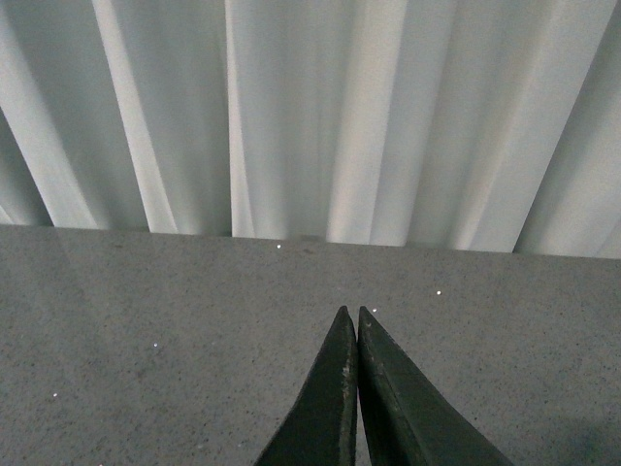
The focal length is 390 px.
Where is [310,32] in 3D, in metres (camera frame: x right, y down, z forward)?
(0.001, -0.239, 0.446)

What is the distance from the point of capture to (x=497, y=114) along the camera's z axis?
48.4 centimetres

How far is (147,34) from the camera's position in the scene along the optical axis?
426mm

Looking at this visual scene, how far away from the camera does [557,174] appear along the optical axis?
0.532m

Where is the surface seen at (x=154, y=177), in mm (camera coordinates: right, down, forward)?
(-214, -85, 533)

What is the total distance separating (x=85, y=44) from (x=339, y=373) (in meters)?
0.547

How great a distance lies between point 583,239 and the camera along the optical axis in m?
0.575

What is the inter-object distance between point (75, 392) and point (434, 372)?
1.207ft

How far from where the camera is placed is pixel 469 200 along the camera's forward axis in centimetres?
56.1

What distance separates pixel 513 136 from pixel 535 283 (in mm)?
214

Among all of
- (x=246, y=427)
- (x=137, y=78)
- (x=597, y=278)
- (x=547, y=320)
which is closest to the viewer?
(x=246, y=427)

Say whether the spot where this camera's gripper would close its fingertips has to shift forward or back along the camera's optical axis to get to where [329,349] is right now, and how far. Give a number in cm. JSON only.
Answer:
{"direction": "back", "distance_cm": 2.2}

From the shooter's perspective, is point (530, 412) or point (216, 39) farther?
point (216, 39)

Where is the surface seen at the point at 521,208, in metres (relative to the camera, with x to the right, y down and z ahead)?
(0.300, -0.043, 0.547)

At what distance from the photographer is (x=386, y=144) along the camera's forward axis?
0.506 metres

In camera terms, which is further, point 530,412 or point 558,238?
point 558,238

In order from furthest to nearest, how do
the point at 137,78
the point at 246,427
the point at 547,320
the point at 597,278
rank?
1. the point at 597,278
2. the point at 547,320
3. the point at 137,78
4. the point at 246,427

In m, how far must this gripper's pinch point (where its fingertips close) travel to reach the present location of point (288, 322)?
0.379

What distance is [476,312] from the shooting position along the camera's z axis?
0.495 meters

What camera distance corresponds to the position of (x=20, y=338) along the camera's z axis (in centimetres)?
43.4

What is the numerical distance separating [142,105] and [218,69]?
106 millimetres

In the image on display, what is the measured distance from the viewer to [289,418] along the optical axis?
0.063 metres

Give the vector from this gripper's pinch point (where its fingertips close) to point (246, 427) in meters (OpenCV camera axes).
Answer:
(-0.067, 0.154, 0.255)

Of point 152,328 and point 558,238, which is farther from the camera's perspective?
point 558,238

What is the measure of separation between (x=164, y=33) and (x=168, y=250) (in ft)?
0.971

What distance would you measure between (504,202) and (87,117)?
0.584 m

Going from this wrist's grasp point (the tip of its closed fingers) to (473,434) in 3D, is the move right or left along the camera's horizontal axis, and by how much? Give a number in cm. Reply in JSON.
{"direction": "right", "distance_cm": 1.7}
